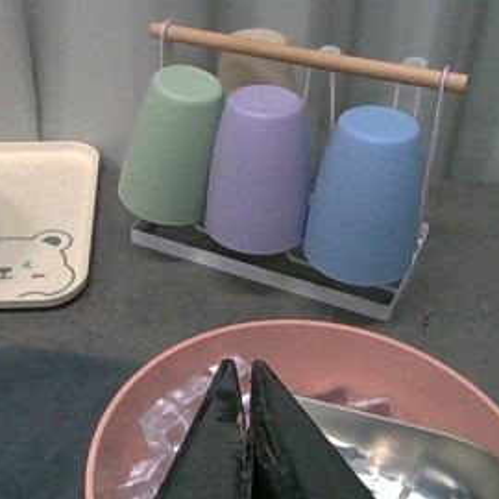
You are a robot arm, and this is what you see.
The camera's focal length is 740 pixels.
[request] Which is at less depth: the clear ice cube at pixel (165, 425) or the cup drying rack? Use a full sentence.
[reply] Depth-wise, of the clear ice cube at pixel (165, 425) and the cup drying rack, the nearer is the clear ice cube.
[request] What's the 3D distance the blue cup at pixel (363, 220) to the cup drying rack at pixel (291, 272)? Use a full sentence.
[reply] The 3D distance between the blue cup at pixel (363, 220) and the cup drying rack at pixel (291, 272) comes to 11.4 centimetres.
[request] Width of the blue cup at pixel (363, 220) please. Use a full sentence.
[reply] For the blue cup at pixel (363, 220), the width is 7.1 centimetres.
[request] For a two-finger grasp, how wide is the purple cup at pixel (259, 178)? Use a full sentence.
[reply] The width of the purple cup at pixel (259, 178) is 7.0 centimetres.
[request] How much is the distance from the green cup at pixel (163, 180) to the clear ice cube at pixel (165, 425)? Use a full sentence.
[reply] The vector from the green cup at pixel (163, 180) to the clear ice cube at pixel (165, 425) has a length of 23.8 centimetres.
